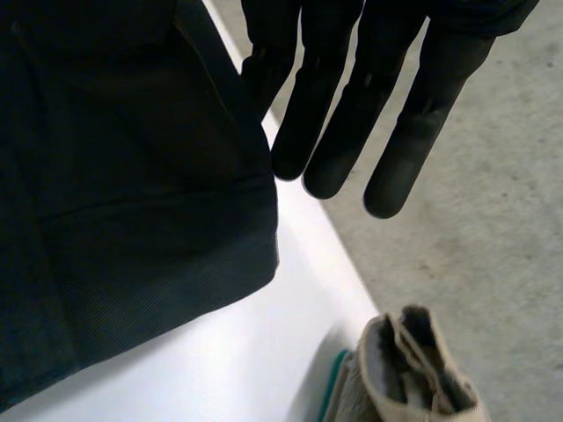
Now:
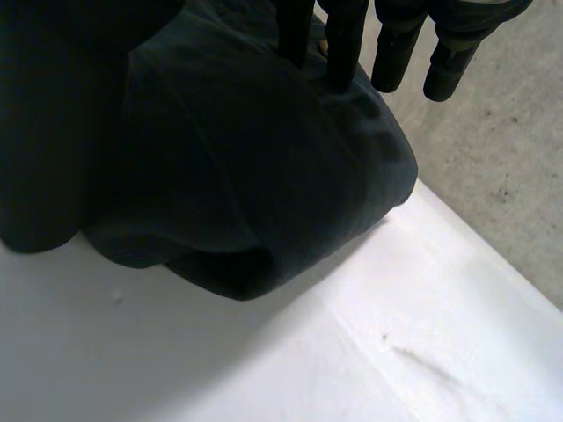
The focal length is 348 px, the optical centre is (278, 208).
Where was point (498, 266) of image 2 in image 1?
[308, 234]
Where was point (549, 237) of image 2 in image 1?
[372, 219]
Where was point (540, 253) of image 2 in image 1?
[362, 231]
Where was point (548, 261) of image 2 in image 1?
[366, 239]
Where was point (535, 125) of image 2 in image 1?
[390, 115]
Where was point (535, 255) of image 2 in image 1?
[358, 232]
